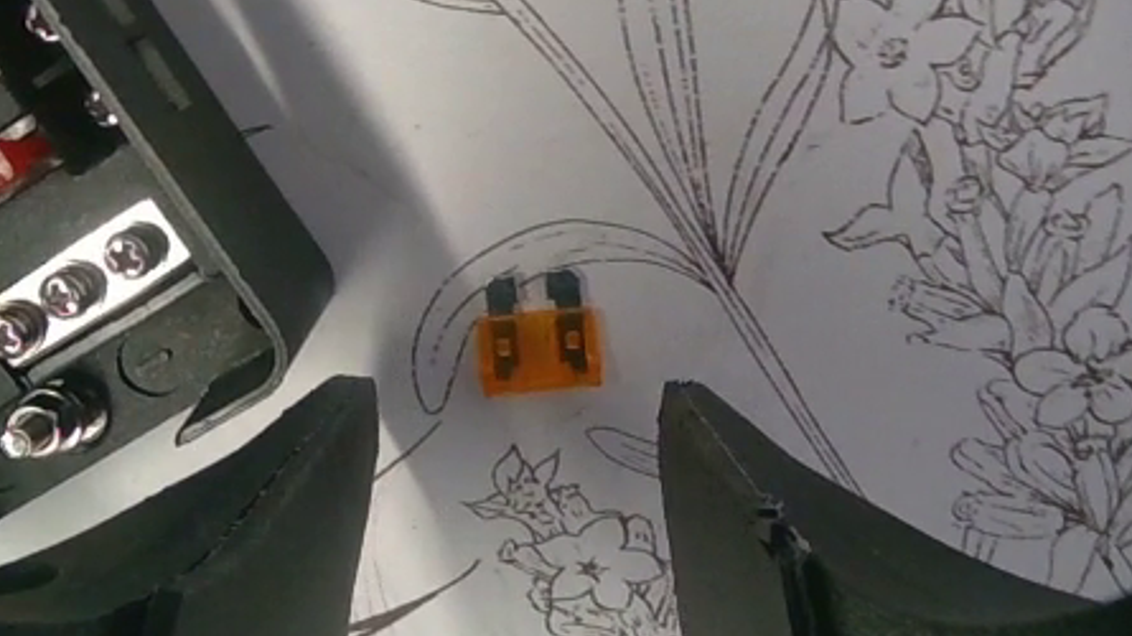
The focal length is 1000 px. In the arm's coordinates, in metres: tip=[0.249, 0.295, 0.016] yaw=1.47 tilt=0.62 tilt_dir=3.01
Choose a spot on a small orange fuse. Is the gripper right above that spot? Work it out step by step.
Small orange fuse: at (532, 349)
Spot straight below the gripper: (495, 385)
Offset right in the picture ≈ 0.005 m
Offset up in the picture ≈ 0.006 m
Picture right, in the arm's axes = (cos(yaw), sin(yaw)) = (cos(1.47), sin(1.47)) = (0.101, 0.995)
Picture up, in the arm's axes = (-sin(yaw), cos(yaw)) = (-0.995, 0.101)
Move = offset right × picture right + offset up × picture up = 0.005 × (0.101, 0.995) + 0.006 × (-0.995, 0.101) = (-0.005, 0.006) m
New position = tip + move = (0.249, 0.295) + (-0.005, 0.006) = (0.244, 0.301) m
Length of the move = √((-0.005)² + 0.006²) = 0.008 m
Lined up (within 0.02 m)? 0.008 < 0.02, so yes
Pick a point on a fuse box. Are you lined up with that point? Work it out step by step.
Fuse box: at (6, 248)
Spot straight below the gripper: (495, 385)
Offset right in the picture ≈ -0.061 m
Offset up in the picture ≈ 0.027 m
Picture right, in the arm's axes = (cos(yaw), sin(yaw)) = (cos(1.47), sin(1.47)) = (0.101, 0.995)
Picture up, in the arm's axes = (-sin(yaw), cos(yaw)) = (-0.995, 0.101)
Move = offset right × picture right + offset up × picture up = -0.061 × (0.101, 0.995) + 0.027 × (-0.995, 0.101) = (-0.033, -0.058) m
New position = tip + move = (0.249, 0.295) + (-0.033, -0.058) = (0.216, 0.237) m
Length of the move = √((-0.033)² + (-0.058)²) = 0.067 m
Lined up (within 0.02 m)? 0.067 ≥ 0.02, so no
